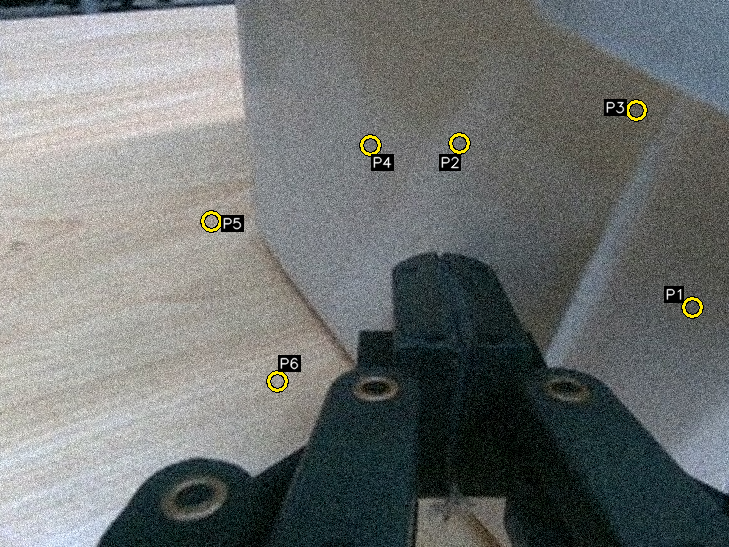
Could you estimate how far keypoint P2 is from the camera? 9.0 cm
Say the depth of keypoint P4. 11.3 cm
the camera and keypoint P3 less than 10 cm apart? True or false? true
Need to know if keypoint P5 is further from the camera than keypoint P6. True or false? true
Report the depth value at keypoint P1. 7.2 cm
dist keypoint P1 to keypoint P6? 11.8 cm
